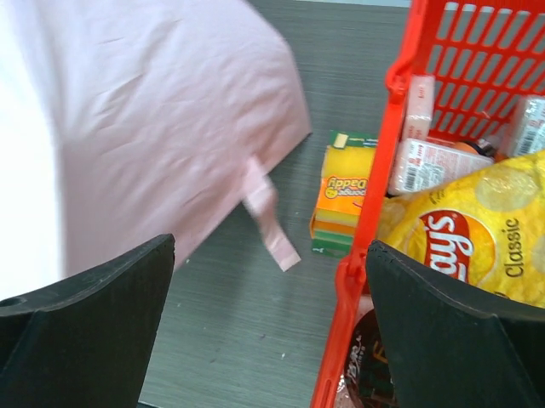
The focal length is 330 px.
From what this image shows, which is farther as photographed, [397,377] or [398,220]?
[398,220]

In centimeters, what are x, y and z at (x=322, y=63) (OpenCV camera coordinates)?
(8.2, -23.7, 56.0)

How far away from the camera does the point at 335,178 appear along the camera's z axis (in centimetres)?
42.5

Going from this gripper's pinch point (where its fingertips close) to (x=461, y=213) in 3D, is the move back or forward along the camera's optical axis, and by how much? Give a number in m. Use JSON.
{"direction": "forward", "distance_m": 0.164}

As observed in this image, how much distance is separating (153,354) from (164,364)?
0.066ft

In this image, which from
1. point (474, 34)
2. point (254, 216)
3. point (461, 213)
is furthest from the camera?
point (254, 216)

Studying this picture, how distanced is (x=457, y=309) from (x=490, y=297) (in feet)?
0.048

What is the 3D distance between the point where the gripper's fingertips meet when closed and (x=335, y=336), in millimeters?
97

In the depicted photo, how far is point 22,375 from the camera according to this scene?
63 mm

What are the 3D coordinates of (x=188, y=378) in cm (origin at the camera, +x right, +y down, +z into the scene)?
(-11.2, 23.0, 43.4)

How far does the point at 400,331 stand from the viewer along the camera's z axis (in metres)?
0.107

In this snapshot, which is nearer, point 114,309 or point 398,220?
point 114,309

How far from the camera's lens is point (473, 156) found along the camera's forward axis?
1.274 feet

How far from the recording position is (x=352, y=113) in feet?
1.721

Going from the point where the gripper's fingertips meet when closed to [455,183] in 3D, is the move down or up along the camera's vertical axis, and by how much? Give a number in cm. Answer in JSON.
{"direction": "up", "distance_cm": 3.8}

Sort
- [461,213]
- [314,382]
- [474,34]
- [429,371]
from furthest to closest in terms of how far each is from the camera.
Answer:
1. [314,382]
2. [474,34]
3. [461,213]
4. [429,371]

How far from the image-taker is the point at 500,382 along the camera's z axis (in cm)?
6.4

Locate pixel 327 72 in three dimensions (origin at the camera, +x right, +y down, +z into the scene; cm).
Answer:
(8.9, -21.8, 55.3)

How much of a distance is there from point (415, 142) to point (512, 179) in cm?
11.7

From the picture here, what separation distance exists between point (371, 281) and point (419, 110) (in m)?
0.302

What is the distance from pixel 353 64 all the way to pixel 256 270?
1.221 ft

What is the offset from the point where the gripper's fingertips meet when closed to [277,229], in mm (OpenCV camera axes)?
(8, 18, 328)

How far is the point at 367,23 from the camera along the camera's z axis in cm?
57.5

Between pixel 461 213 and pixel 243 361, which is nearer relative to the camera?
pixel 461 213

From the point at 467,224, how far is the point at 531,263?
0.059 meters

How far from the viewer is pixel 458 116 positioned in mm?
457

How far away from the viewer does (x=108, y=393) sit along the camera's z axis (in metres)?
0.092
